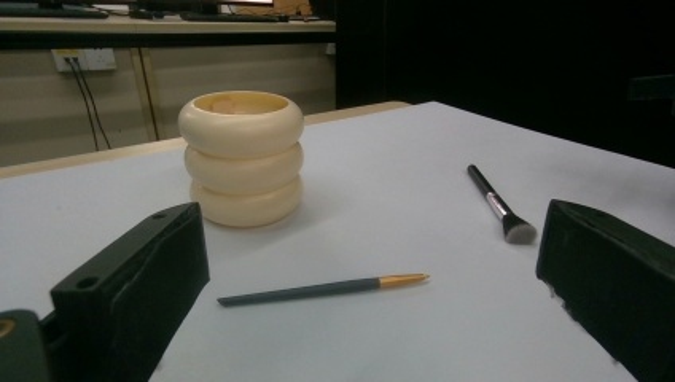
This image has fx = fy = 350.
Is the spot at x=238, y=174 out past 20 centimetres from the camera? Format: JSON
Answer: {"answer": true}
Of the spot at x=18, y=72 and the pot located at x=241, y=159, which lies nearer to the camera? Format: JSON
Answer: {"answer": "pot located at x=241, y=159"}
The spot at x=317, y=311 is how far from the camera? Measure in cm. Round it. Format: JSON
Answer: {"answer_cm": 23}
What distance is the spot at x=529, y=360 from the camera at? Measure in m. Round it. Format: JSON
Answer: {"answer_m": 0.20}
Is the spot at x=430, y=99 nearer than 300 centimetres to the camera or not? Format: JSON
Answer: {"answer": true}
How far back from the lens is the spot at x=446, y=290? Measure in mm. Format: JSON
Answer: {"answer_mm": 248}
